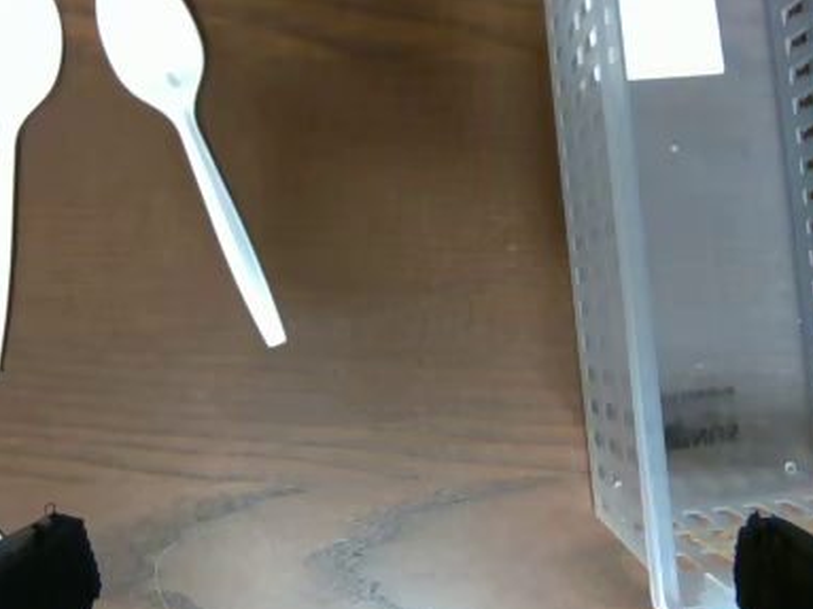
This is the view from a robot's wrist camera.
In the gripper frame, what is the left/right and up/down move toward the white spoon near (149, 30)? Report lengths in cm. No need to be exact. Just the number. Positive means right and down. (-11, -5)
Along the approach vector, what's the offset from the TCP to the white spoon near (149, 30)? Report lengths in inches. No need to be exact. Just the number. 9
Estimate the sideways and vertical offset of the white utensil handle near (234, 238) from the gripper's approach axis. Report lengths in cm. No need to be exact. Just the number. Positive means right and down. (-7, 3)
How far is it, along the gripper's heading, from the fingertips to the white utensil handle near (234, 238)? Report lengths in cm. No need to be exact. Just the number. 20
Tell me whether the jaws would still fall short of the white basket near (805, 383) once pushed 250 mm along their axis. no
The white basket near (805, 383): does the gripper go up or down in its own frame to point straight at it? down
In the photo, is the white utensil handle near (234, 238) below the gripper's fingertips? no
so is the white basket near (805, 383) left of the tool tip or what no
